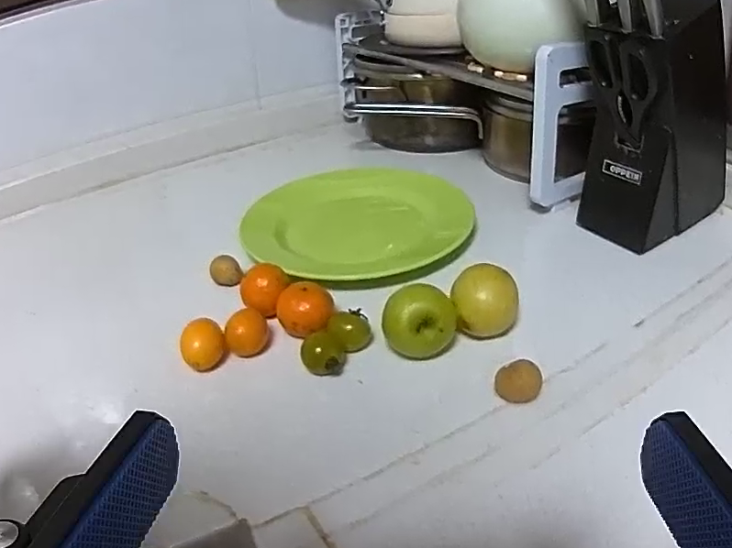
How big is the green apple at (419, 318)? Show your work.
True size ≈ 5.0 cm
Edge pixels: (419, 283), (419, 358)
Size in the image = 358 − 283 = 75 px
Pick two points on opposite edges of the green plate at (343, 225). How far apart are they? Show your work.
True size ≈ 22.0 cm
Edge pixels: (239, 230), (474, 220)
Size in the image = √((474 − 239)² + (230 − 220)²) = 235 px
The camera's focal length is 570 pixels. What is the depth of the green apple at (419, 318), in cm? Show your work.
Depth = focal length × true size ÷ size in the image = 570 × 5.0 ÷ 75 = 38.0 cm
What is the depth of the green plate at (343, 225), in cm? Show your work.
Depth = focal length × true size ÷ size in the image = 570 × 22.0 ÷ 235 = 53.4 cm
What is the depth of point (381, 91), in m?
0.690
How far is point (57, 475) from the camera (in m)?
0.280
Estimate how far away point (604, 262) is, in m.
0.482
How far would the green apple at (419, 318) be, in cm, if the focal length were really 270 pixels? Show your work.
Depth = focal length × true size ÷ size in the image = 270 × 5.0 ÷ 75 = 18.0 cm
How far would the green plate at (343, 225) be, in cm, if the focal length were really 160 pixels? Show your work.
Depth = focal length × true size ÷ size in the image = 160 × 22.0 ÷ 235 = 15.0 cm
